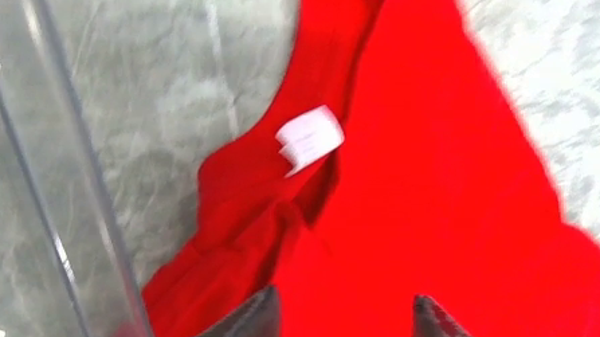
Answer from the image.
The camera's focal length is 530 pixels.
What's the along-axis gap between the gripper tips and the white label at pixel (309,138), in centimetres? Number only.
8.9
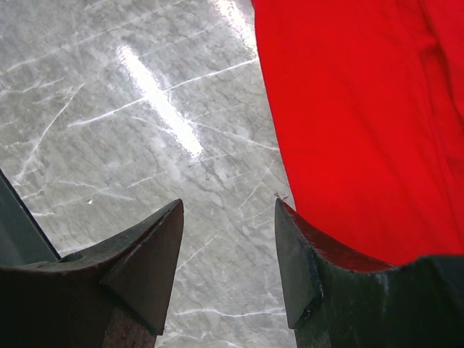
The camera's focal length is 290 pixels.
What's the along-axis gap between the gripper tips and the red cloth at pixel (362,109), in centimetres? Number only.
10.6
